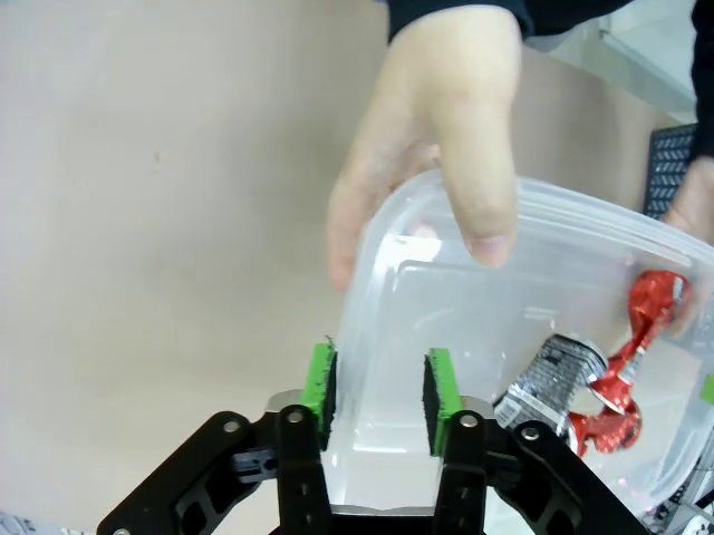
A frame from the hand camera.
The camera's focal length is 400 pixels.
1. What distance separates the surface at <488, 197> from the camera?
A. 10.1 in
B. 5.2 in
B
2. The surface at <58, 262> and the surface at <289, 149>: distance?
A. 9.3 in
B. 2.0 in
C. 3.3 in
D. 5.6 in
A
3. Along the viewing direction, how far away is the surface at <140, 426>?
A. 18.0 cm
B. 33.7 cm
B
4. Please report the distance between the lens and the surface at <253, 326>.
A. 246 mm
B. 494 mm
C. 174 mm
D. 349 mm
D
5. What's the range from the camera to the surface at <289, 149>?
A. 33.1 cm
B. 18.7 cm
A
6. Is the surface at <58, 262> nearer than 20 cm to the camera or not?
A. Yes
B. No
B
